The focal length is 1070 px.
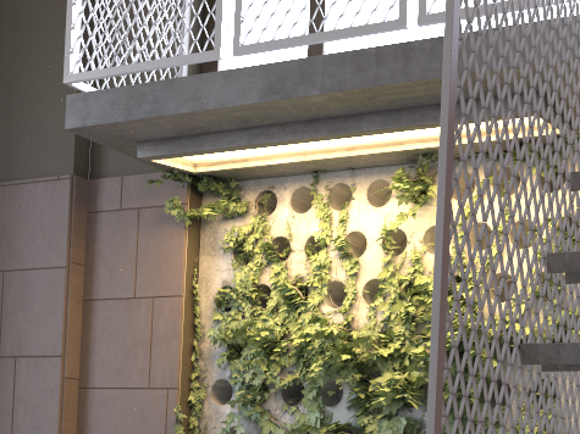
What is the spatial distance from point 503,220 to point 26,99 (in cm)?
438

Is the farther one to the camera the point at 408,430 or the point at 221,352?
the point at 221,352

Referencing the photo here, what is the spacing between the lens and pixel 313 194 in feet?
18.9

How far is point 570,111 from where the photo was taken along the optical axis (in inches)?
135

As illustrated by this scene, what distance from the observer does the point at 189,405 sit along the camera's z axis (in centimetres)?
588

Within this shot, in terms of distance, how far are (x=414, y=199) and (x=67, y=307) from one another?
2.10 metres

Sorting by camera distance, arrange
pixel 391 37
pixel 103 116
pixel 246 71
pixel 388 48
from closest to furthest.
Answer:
pixel 388 48 < pixel 246 71 < pixel 103 116 < pixel 391 37

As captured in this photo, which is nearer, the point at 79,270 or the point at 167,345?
the point at 167,345

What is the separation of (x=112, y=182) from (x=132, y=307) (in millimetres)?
739

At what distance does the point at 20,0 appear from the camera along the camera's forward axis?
6.89 metres

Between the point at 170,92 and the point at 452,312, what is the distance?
9.08 ft

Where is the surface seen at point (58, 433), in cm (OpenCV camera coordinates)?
(-130, 120, 605)

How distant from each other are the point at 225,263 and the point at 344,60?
173cm

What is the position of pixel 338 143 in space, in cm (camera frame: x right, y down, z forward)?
(23, -34, 526)

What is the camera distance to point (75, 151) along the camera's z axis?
643 cm

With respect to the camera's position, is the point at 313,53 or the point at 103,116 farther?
the point at 313,53

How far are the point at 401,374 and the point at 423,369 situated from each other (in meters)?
0.25

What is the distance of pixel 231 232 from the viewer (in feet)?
19.4

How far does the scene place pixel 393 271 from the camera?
5.42m

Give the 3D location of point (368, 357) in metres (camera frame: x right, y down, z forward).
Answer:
(0.38, 0.68, 5.27)

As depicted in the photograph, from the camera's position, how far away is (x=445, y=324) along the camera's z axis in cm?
253

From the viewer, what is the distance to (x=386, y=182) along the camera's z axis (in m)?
5.63

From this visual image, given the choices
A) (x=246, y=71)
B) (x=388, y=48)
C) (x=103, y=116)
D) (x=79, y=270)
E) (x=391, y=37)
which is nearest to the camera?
(x=388, y=48)
